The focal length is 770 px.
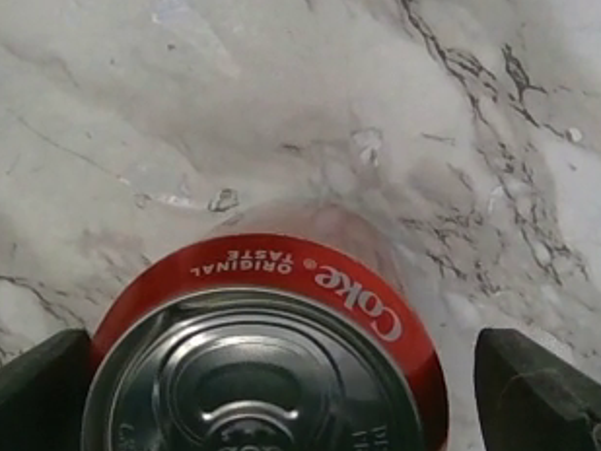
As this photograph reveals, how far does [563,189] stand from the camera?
224 millimetres

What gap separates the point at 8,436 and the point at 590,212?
0.18m

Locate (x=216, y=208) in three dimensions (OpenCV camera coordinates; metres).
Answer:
(-0.025, -0.005, 0.231)

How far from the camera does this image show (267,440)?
0.380 ft

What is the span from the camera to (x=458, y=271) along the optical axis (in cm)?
22.8

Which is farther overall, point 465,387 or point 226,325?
point 465,387

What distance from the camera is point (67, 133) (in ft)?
0.76

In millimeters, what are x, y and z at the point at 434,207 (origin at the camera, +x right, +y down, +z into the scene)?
(40, -5, 227)

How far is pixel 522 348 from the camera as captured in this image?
0.419 feet

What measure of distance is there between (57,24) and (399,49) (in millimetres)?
101

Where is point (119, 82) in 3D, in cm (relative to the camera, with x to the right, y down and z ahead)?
(-5.3, -4.2, 22.9)

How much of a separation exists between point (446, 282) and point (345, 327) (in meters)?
0.12

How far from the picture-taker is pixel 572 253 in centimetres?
22.6

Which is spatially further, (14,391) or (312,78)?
(312,78)

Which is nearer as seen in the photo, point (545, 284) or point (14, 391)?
point (14, 391)

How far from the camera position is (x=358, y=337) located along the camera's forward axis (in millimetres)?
116

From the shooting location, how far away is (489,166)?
22.4cm

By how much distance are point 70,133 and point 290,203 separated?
69mm

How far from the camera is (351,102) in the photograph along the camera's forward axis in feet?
0.74

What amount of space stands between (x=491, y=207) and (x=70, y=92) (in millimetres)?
129

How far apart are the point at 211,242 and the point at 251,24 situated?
0.11 m
